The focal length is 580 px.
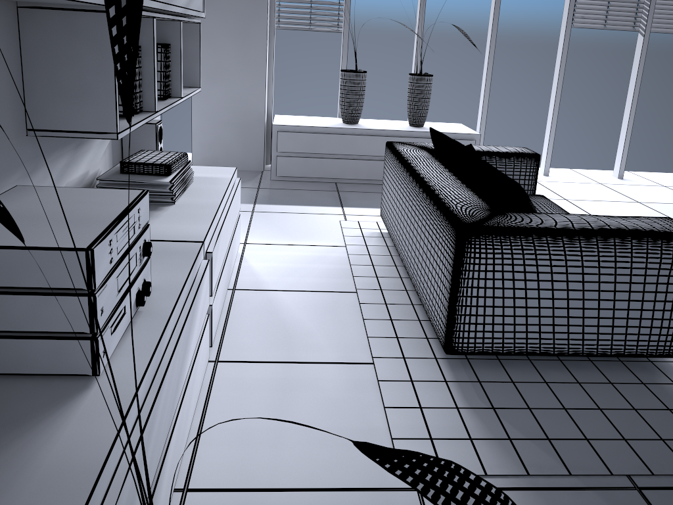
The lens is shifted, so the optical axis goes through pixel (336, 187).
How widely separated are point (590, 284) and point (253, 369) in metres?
1.21

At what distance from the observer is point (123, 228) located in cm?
127

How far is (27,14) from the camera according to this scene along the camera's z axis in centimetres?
173

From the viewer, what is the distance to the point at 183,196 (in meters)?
2.44

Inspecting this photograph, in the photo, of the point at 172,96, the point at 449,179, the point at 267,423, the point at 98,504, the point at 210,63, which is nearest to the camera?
the point at 98,504

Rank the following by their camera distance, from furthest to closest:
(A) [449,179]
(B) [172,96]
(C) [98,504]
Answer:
1. (B) [172,96]
2. (A) [449,179]
3. (C) [98,504]

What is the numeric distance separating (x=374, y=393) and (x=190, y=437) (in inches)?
23.9

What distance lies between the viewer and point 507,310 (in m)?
2.02

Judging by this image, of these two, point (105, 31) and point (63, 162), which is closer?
point (105, 31)

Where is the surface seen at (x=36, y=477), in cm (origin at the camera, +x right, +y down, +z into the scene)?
(-47, 45, 90)

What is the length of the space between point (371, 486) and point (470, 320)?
704 millimetres

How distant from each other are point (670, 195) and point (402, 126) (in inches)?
92.8

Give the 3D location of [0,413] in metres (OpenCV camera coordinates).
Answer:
(-0.60, 0.40, 1.04)

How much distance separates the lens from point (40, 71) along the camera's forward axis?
177cm

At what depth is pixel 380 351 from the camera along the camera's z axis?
2180mm

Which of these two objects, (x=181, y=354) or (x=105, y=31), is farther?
(x=105, y=31)

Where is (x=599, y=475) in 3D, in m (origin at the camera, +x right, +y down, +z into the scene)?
(0.73, 0.80, 1.61)

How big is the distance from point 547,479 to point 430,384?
494 mm

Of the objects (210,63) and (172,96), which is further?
(210,63)

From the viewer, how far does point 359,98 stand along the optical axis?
471 cm

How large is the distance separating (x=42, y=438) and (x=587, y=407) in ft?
5.41

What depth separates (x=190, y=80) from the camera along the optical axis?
11.2 feet

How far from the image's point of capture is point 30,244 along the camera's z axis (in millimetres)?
1084
